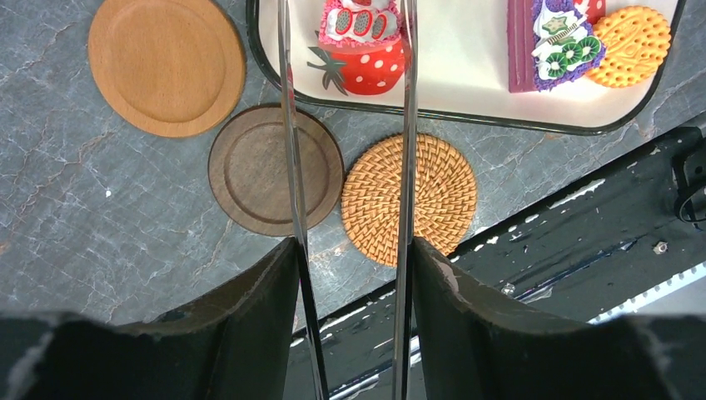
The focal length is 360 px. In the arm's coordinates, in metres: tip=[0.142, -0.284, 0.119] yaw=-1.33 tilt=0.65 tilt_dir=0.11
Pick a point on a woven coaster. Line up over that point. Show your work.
Woven coaster: pixel (444, 192)
Going straight down, the gripper lands at: (341, 193)
Offset right in the picture ≈ 0.073 m
Offset up in the picture ≈ -0.001 m
Picture right, in the arm's axes = (cos(yaw), sin(yaw)) = (cos(-1.33), sin(-1.33)) = (0.238, -0.971)
Picture up, in the arm's axes = (-sin(yaw), cos(yaw)) = (0.971, 0.238)
Move = offset right × picture right + offset up × picture up = 0.073 × (0.238, -0.971) + (-0.001) × (0.971, 0.238) = (0.016, -0.071) m
New position = tip + move = (0.142, -0.284) + (0.016, -0.071) = (0.158, -0.355) m
Distance to move = √(0.016² + (-0.071)²) = 0.073 m
Lined up to begin with (within 0.02 m)? 0.073 ≥ 0.02, so no
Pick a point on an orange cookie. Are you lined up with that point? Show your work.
Orange cookie: pixel (631, 31)
Going straight down, the gripper lands at: (341, 193)
Offset right in the picture ≈ 0.181 m
Offset up in the picture ≈ 0.102 m
Picture right, in the arm's axes = (cos(yaw), sin(yaw)) = (cos(-1.33), sin(-1.33)) = (0.238, -0.971)
Picture up, in the arm's axes = (-sin(yaw), cos(yaw)) = (0.971, 0.238)
Move = offset right × picture right + offset up × picture up = 0.181 × (0.238, -0.971) + 0.102 × (0.971, 0.238) = (0.142, -0.151) m
New position = tip + move = (0.142, -0.284) + (0.142, -0.151) = (0.284, -0.435) m
Distance to move = √(0.142² + (-0.151)²) = 0.207 m
Lined up (within 0.02 m)? 0.207 ≥ 0.02, so no
